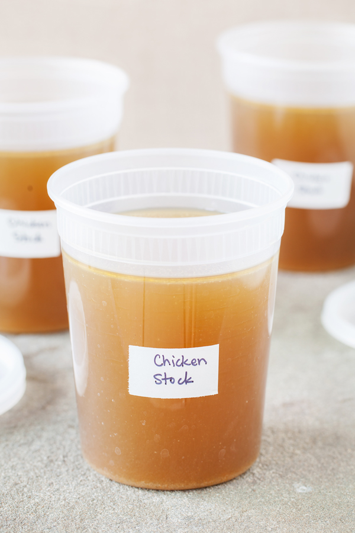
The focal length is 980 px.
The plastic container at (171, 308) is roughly 9.9 cm across.
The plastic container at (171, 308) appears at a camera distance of 45.6 cm.
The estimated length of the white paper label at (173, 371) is 4.2 cm.
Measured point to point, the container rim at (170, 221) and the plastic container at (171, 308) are 4.2 cm apart.
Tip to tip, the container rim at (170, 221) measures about 11.4 cm.
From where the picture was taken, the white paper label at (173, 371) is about 46.6 cm away.
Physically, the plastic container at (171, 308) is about 16.4 cm in length.
